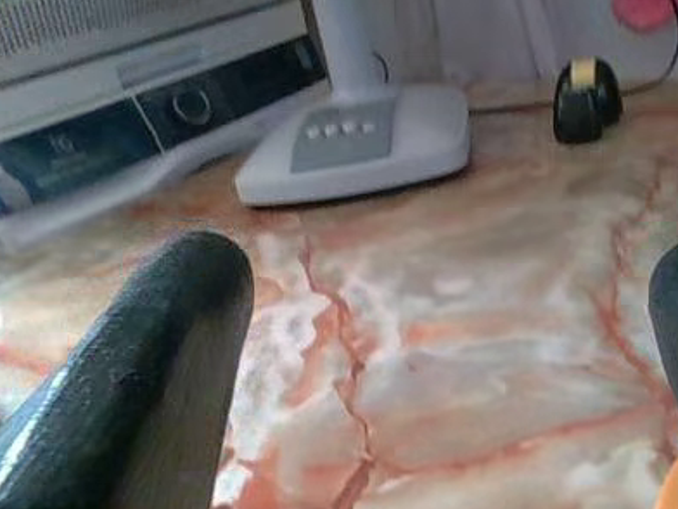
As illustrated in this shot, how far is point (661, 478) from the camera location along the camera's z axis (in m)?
0.282

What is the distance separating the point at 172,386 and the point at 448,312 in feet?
1.239

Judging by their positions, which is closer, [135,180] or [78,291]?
[78,291]

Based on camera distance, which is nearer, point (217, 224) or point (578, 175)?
point (578, 175)

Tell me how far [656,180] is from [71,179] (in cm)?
64.5

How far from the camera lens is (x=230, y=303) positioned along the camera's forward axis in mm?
95

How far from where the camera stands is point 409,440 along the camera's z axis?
0.345 metres

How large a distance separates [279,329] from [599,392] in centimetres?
21.7

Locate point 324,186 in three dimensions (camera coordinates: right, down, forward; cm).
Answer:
(-1.3, -6.3, 63.9)

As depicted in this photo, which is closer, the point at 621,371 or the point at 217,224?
the point at 621,371

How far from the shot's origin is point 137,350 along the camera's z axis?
0.243 ft

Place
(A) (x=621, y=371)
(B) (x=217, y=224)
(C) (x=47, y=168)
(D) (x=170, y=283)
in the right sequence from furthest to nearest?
(C) (x=47, y=168), (B) (x=217, y=224), (A) (x=621, y=371), (D) (x=170, y=283)

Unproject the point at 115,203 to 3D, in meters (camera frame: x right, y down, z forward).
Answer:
(-0.263, -0.060, 0.846)

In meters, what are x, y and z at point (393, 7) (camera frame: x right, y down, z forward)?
(0.080, -0.360, 1.007)

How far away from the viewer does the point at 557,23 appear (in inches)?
34.32

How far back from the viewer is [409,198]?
0.626m

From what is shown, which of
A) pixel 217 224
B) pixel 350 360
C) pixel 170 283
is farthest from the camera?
pixel 217 224

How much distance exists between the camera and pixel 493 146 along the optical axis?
69.3 centimetres

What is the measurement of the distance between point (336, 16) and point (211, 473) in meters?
0.679

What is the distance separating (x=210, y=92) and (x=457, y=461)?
736 millimetres

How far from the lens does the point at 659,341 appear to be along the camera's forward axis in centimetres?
9.5

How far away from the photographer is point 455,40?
952mm

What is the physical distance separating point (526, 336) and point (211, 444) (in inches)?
13.15
